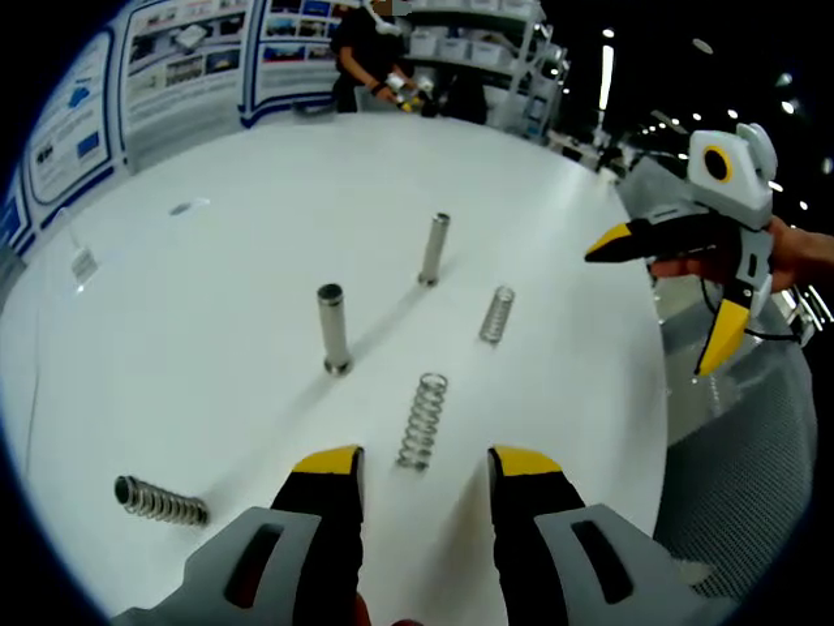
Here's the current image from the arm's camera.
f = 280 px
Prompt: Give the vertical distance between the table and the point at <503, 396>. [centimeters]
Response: 0.0 centimetres

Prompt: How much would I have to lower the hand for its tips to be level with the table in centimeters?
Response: 1.5 centimetres

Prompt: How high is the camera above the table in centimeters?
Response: 13.8 centimetres

